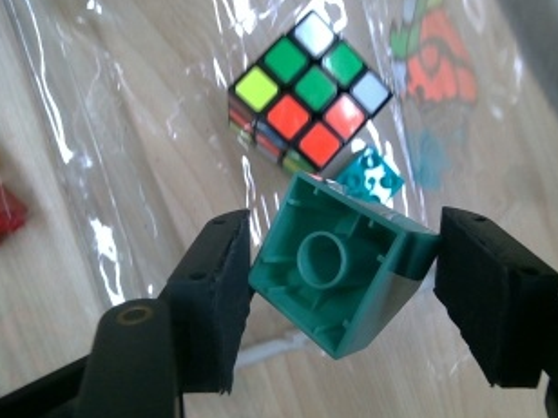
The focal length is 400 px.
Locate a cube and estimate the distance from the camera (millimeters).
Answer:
(308, 93), 178 millimeters

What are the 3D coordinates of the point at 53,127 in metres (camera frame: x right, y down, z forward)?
(-0.117, -0.043, 0.216)

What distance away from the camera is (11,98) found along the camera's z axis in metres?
0.213

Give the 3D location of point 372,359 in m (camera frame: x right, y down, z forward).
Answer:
(0.059, 0.095, 0.244)

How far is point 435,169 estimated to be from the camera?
0.252 metres

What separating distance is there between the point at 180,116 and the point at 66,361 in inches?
5.68

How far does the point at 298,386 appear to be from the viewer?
0.777 ft

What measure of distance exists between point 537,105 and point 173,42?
0.247 metres

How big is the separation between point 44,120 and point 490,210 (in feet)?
0.897

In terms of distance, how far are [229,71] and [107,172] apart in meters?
0.088

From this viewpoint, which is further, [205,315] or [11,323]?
[11,323]

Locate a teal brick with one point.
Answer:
(336,268)

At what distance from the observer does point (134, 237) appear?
0.730ft

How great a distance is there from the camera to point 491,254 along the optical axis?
69mm

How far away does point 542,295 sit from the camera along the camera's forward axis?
0.062m

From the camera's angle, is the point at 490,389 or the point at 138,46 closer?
the point at 138,46

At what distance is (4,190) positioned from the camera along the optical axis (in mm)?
209

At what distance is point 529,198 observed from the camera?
26.4 cm
